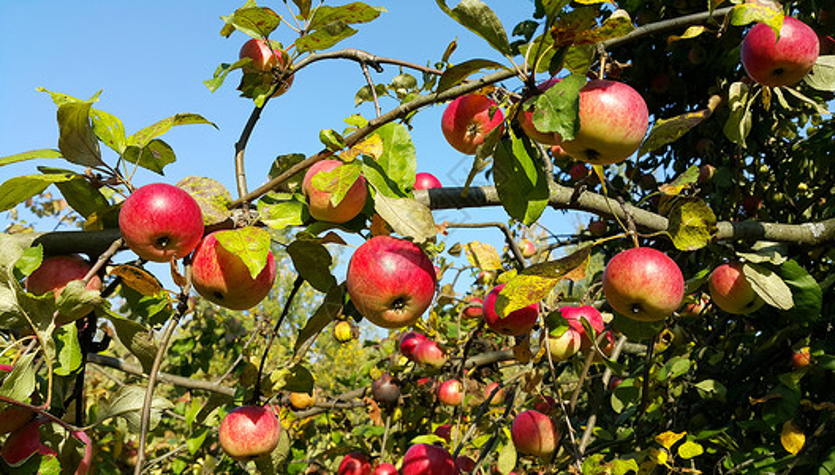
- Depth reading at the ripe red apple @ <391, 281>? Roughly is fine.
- Estimated at 68 centimeters.
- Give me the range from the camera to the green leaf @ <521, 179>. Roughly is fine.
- Estimated at 65 centimeters.
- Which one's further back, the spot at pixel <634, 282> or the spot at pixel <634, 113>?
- I'd go with the spot at pixel <634, 282>.
